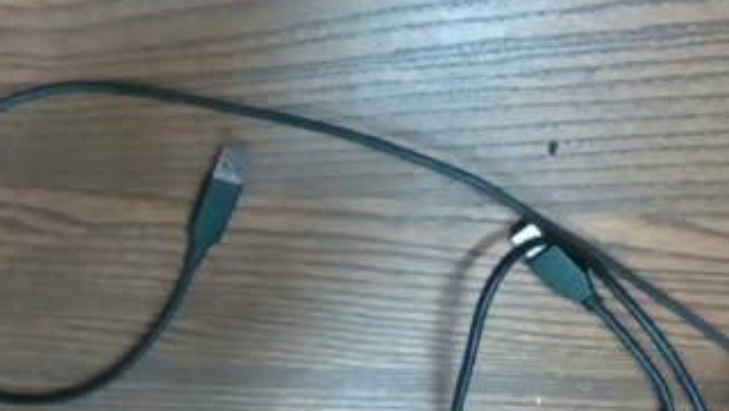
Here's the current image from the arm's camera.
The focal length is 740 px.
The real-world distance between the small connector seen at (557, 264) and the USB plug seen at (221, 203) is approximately 0.140m.
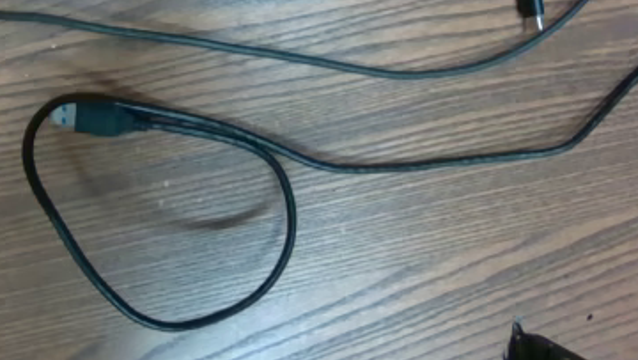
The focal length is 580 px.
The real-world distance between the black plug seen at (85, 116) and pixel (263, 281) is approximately 0.130m.
